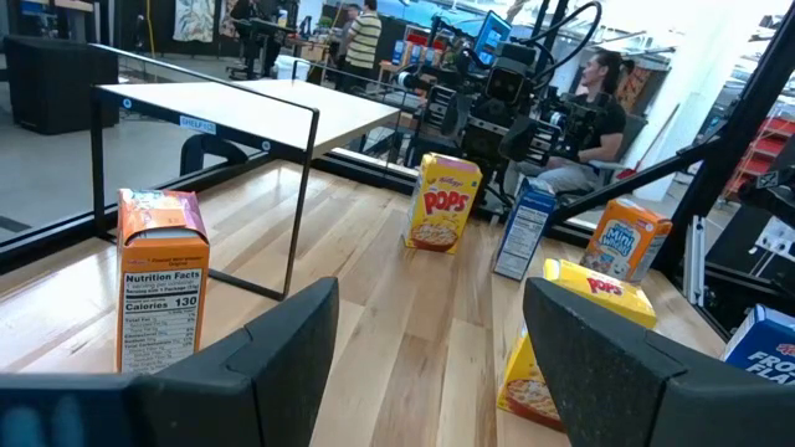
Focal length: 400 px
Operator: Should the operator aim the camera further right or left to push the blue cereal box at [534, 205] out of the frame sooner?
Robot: Left.
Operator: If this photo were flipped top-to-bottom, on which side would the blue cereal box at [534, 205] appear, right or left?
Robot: Right.
